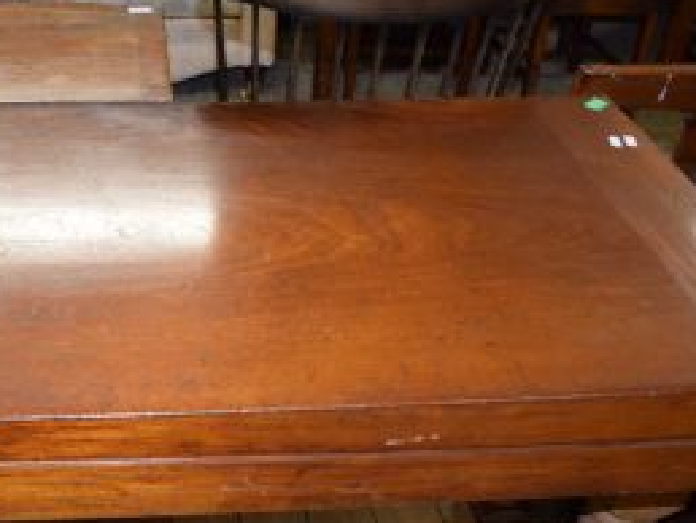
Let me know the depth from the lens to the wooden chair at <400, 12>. Around 2.15 m
